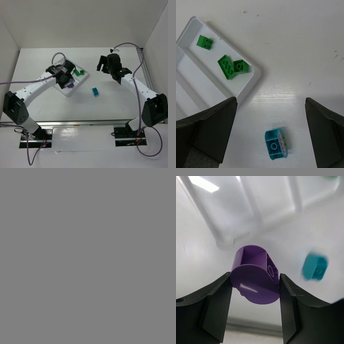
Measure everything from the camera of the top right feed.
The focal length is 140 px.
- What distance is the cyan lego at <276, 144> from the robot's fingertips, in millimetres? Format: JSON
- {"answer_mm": 174}
